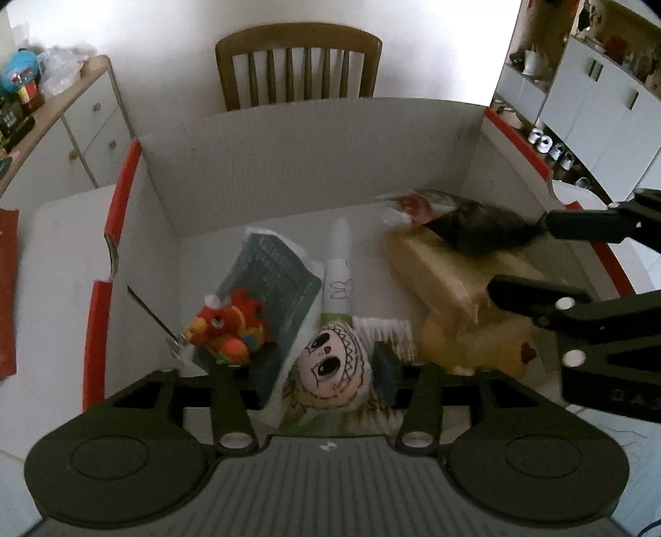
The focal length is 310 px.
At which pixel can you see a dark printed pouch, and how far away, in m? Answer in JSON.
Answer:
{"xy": [273, 281], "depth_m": 0.173}

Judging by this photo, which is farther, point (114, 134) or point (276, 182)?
point (114, 134)

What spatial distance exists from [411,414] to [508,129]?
0.229 metres

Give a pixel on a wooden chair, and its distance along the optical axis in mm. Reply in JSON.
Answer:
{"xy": [299, 37], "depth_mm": 665}

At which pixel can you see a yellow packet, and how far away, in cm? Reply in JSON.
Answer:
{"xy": [475, 343], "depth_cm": 15.7}

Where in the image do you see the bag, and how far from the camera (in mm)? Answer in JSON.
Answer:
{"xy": [479, 227], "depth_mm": 162}

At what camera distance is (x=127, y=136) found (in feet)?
2.524

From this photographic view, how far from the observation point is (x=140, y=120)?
785 millimetres

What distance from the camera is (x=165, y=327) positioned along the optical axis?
178 mm

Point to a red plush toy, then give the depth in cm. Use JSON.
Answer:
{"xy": [225, 326], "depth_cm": 13.7}

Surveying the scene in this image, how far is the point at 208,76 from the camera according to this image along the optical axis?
0.734 m

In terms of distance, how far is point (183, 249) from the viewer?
0.244 m

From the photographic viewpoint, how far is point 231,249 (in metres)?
0.247

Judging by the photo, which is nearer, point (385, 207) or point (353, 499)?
point (353, 499)

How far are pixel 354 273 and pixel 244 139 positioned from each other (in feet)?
0.424

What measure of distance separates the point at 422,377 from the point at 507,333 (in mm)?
100

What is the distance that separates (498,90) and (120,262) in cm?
311.2

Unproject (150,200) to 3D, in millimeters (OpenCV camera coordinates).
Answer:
(-122, -52, 185)

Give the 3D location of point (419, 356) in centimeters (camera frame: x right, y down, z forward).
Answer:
(5.6, 4.9, 17.8)

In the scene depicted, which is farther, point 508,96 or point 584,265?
point 508,96

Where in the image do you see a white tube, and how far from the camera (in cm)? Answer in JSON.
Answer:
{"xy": [339, 277], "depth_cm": 19.1}

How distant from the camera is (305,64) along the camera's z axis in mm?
747

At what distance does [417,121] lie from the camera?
0.692 ft
